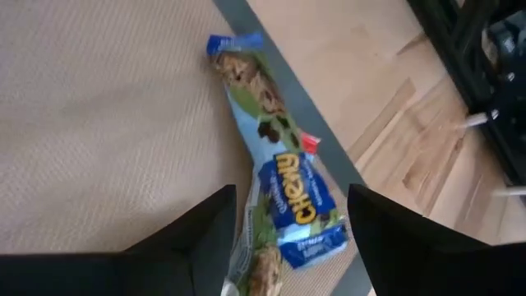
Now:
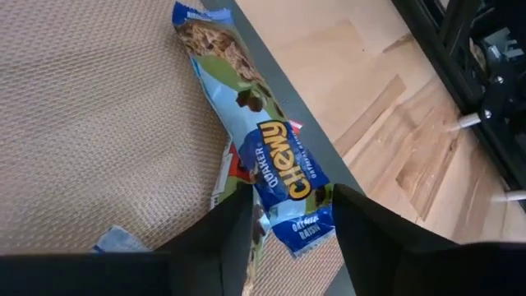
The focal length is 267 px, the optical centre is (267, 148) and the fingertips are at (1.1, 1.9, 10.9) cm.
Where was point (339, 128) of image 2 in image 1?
[353, 135]
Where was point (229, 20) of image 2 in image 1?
[256, 45]
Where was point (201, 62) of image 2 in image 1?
[230, 91]
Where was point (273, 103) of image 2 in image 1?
[290, 133]
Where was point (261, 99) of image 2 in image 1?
[279, 132]
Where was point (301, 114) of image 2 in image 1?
[315, 126]
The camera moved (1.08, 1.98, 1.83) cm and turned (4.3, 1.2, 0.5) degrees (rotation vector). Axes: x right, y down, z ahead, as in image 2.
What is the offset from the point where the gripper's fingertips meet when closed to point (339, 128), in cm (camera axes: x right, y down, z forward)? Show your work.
In image 1: (353, 135)
Lens distortion: small
Corrected for the turn = (353, 135) rotated by (-4.3, -1.2, -0.5) degrees = (347, 154)
Parallax in y = 154 - 128 = 26 px
Pixels from centre = 154 - 148 = 6 px
Depth = (focal length · move down - pixels from centre · move ahead) / parallax = (267 · 1.98 - 6 · 1.83) / 26 = (528.66 - 10.98) / 26 = 517.68 / 26 = 19.9 cm
Right of the camera = (x - centre x) · depth / focal length = (339 - 267) · 19.9 / 267 = 5.4 cm
Down from the camera = (y - centre y) · depth / focal length = (128 - 148) · 19.9 / 267 = -1.5 cm
Offset = (right, down, depth) - fingertips = (5.4, -1.5, 19.9) - (1.1, 1.9, 10.9) = (4.3, -3.4, 9.0) cm
Between the fingers? no
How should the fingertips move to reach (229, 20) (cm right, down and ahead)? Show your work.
In image 1: (256, 45)
Lens distortion: small
Corrected for the turn = (256, 45) rotated by (-4.3, -1.2, -0.5) degrees = (250, 67)
Parallax in y = 67 - 20 = 47 px
Pixels from centre = 67 - 148 = -81 px
Depth = (focal length · move down - pixels from centre · move ahead) / parallax = (267 · 1.98 - (-81) · 1.83) / 47 = (528.66 - (-148.23)) / 47 = 676.89 / 47 = 14.4 cm
Right of the camera = (x - centre x) · depth / focal length = (229 - 267) · 14.4 / 267 = -2.0 cm
Down from the camera = (y - centre y) · depth / focal length = (20 - 148) · 14.4 / 267 = -6.9 cm
Offset = (right, down, depth) - fingertips = (-2.0, -6.9, 14.4) - (1.1, 1.9, 10.9) = (-3.1, -8.8, 3.5) cm
Between the fingers? no
